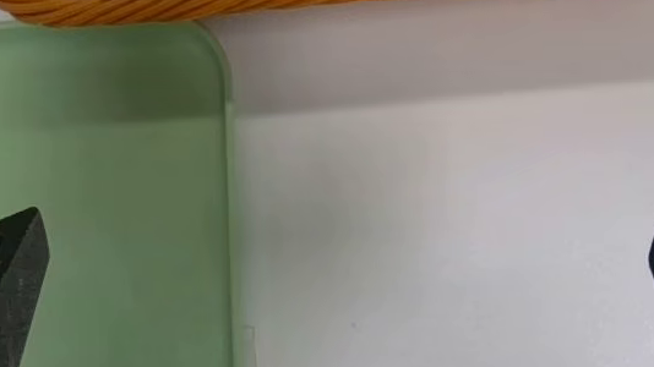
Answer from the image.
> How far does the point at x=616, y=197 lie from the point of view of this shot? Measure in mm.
Around 306 mm
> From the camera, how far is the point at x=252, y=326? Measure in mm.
Around 305 mm
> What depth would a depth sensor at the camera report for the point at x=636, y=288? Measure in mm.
Around 297 mm
